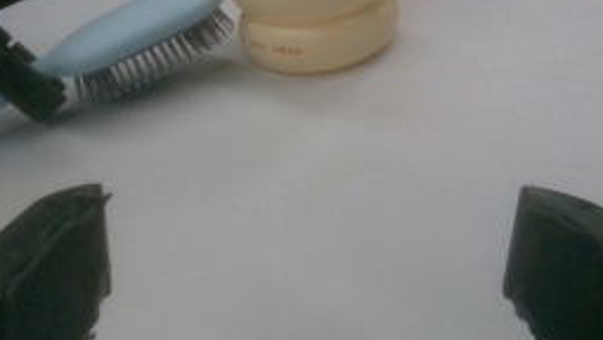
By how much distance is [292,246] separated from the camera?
0.692 ft

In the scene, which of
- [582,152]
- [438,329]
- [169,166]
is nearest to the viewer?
[438,329]

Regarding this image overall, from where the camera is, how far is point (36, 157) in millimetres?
287

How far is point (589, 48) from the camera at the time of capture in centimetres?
30.3

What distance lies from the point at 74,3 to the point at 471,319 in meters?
0.47

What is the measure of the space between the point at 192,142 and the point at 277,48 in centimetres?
7.8

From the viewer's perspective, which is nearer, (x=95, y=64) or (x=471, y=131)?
(x=471, y=131)

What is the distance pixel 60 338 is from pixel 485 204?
182mm

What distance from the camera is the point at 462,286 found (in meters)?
0.19

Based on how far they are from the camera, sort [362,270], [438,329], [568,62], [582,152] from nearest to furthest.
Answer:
[438,329] → [362,270] → [582,152] → [568,62]

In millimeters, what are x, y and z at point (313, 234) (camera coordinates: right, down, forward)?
(4, 27, 215)

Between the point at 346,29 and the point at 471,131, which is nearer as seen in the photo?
the point at 471,131

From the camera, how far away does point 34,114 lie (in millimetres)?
293

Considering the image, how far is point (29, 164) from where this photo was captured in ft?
0.92

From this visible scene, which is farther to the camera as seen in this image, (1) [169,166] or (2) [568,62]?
(2) [568,62]

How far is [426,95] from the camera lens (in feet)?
0.94

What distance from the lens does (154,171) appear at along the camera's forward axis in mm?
262

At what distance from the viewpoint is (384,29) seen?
31.0 centimetres

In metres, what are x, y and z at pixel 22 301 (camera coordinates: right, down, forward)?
(-0.036, 0.017, 0.063)

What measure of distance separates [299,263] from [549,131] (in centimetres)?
13.7

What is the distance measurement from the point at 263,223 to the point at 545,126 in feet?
0.46

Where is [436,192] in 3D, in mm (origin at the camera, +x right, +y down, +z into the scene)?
(57, 10, 226)

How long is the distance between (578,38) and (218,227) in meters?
0.24
